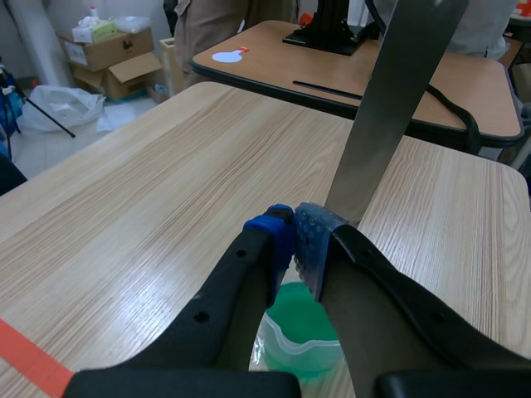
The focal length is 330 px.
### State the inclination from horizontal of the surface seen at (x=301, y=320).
10°.

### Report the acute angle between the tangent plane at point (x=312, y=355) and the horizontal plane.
88°.

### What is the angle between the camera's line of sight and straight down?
47°.

